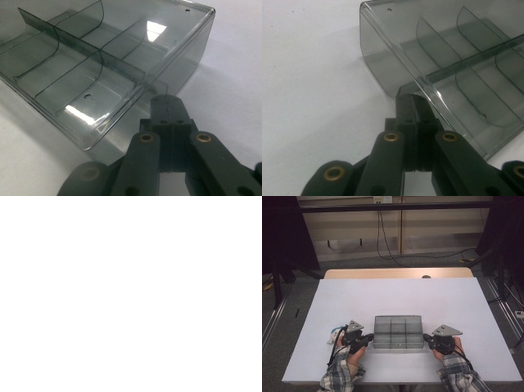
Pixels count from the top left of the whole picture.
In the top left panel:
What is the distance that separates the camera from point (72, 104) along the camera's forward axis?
0.454ft

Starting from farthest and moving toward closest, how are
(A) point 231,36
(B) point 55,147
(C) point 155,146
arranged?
(A) point 231,36 → (B) point 55,147 → (C) point 155,146

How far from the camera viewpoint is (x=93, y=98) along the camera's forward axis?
0.461 ft

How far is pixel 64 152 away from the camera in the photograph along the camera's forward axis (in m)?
0.119

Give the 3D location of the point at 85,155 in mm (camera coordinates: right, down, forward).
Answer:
(-28, 37, 115)

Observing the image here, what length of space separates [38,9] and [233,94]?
0.216 meters

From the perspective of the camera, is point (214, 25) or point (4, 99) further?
point (214, 25)

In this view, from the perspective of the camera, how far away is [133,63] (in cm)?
15.9

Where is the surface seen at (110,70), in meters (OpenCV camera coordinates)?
(-0.017, -0.023, 0.154)

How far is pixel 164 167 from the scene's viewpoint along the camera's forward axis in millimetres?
75

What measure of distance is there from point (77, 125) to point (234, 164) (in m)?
0.101

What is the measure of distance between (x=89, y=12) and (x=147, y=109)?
135 millimetres

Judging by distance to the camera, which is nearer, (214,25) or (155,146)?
(155,146)

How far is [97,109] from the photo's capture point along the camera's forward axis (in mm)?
134

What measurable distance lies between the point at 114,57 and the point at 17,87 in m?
0.086

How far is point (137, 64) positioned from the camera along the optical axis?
0.159m

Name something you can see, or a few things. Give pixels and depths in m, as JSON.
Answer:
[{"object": "box", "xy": [84, 61], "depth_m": 0.165}]

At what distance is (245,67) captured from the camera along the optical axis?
0.146m
